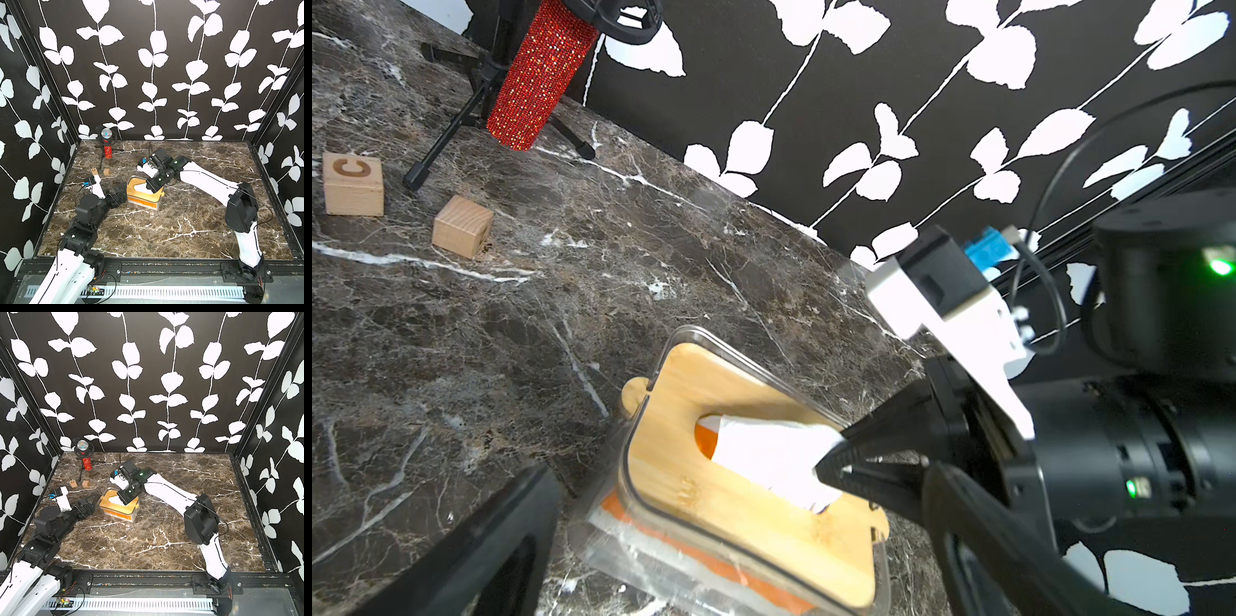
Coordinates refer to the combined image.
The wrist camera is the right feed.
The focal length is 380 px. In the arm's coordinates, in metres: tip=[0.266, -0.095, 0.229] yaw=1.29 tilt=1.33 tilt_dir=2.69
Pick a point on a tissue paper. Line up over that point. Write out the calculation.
Tissue paper: at (774, 457)
Going straight down, the gripper lands at: (528, 598)
Gap right in the picture: about 0.093 m
Gap up in the picture: about 0.058 m
Picture right, in the arm's axes = (cos(yaw), sin(yaw)) = (cos(1.29), sin(1.29)) = (0.277, 0.961)
Picture up, in the arm's axes = (-sin(yaw), cos(yaw)) = (-0.961, 0.277)
Move = gap right * picture right + gap up * picture up = 0.093 * (0.277, 0.961) + 0.058 * (-0.961, 0.277) = (-0.030, 0.105) m
Goal = tip + move = (0.266, -0.095) + (-0.030, 0.105) = (0.236, 0.010) m
Distance to move = sqrt((-0.030)^2 + 0.105^2) = 0.109 m
Lined up before moving (within 0.02 m)? 0.109 >= 0.02, so no
